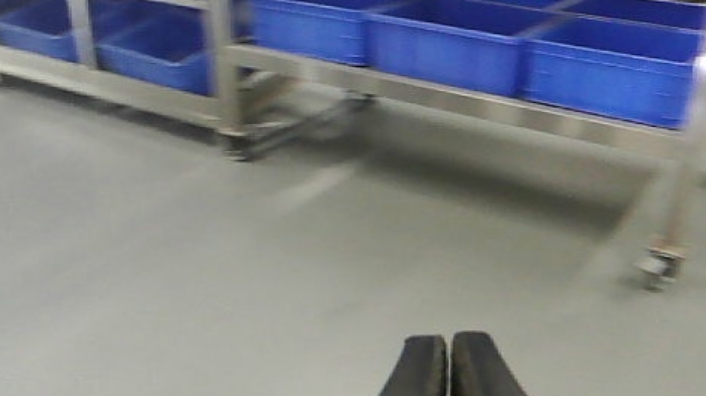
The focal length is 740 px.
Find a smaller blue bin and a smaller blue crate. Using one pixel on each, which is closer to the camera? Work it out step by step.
Smaller blue bin: pixel (314, 18), depth ~ 219.7 cm
Smaller blue crate: pixel (622, 70), depth ~ 181.5 cm
Depths: 181.5 < 219.7
Answer: smaller blue crate
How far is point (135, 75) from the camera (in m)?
2.662
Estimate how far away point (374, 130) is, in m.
2.769
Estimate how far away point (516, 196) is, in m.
2.313
